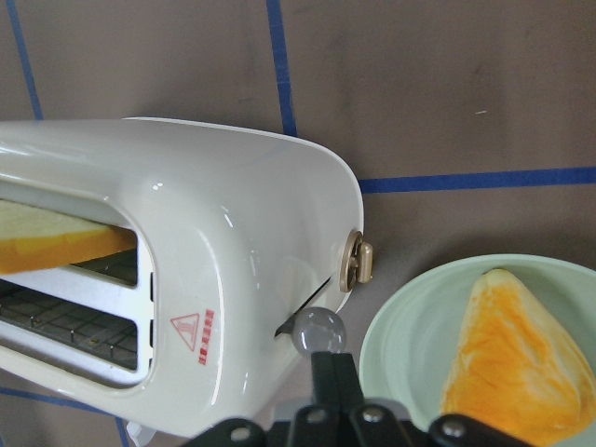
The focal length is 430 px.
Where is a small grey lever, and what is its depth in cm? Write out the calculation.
Location: (319, 331)
Edge pixels: (290, 334), (345, 326)
Span in the image = √((345 − 290)² + (334 − 326)²) = 56 px
True span ≈ 2.3 cm
Distance from the camera = focal length × true span ÷ span in the image = 430 × 2.3 ÷ 56 = 17.7 cm
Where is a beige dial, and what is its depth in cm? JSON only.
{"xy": [356, 262], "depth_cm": 26.3}
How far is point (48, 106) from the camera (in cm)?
38.6
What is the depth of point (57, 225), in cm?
17.4
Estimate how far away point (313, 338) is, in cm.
17.4
